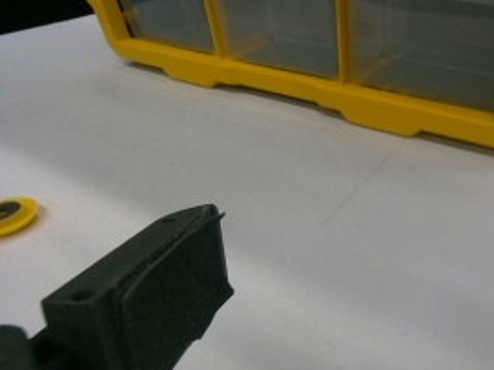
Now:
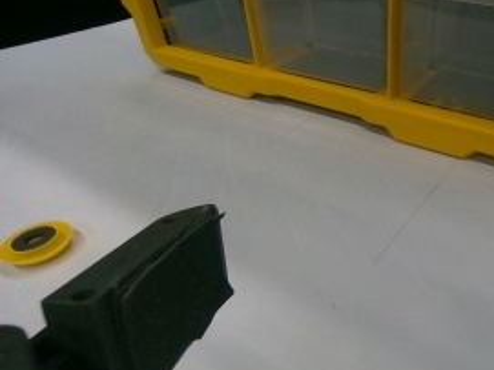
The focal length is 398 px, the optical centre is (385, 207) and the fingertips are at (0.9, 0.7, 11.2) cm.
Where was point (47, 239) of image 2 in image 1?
[11, 213]
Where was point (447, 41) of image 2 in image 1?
[399, 33]
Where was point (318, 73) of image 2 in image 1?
[277, 63]
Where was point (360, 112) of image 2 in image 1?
[316, 97]
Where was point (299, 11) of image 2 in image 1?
[260, 7]
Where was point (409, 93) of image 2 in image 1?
[360, 79]
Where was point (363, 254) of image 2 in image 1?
[312, 220]
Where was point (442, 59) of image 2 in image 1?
[394, 49]
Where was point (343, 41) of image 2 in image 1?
[298, 30]
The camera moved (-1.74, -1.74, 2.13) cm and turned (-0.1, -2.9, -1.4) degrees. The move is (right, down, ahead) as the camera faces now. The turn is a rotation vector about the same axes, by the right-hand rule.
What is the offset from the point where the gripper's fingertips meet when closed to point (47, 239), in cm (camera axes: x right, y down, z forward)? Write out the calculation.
Same point in image 1: (11, 213)
Lens distortion: small
With the camera's turn undone = (11, 213) rotated by (0.1, 2.9, 1.4) degrees = (47, 204)
Shift in y = 204 - 239 = -35 px
Pixels from centre = 204 - 207 = -3 px
Depth = (focal length × move down - pixels from centre × move ahead) / shift = (398 × (-1.74) - (-3) × 2.13) / (-35) = (-692.52 - (-6.39)) / (-35) = -686.13 / (-35) = 19.6 cm
Right of the camera ≈ -16.9 cm
Down from the camera ≈ 1.6 cm
Offset = (right, down, depth) - fingertips = (-16.9, 1.6, 19.6) - (0.9, 0.7, 11.2) = (-17.8, 0.9, 8.4) cm
Between the fingers? no
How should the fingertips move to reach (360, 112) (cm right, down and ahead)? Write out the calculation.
Same point in image 1: (316, 97)
Lens distortion: small
With the camera's turn undone = (316, 97) rotated by (0.1, 2.9, 1.4) degrees = (339, 96)
Shift in x = 339 - 360 = -21 px
Pixels from centre = 339 - 385 = -46 px
Depth = (focal length × move right - pixels from centre × move ahead) / shift = (398 × (-1.74) - (-46) × 2.13) / (-21) = (-692.52 - (-97.98)) / (-21) = -594.54 / (-21) = 28.3 cm
Right of the camera = (x - centre x) × depth / focal length = (360 - 385) × 28.3 / 398 = -1.8 cm
Down from the camera = (y - centre y) × depth / focal length = (112 - 207) × 28.3 / 398 = -6.8 cm
Offset = (right, down, depth) - fingertips = (-1.8, -6.8, 28.3) - (0.9, 0.7, 11.2) = (-2.7, -7.5, 17.1) cm
Between the fingers? no
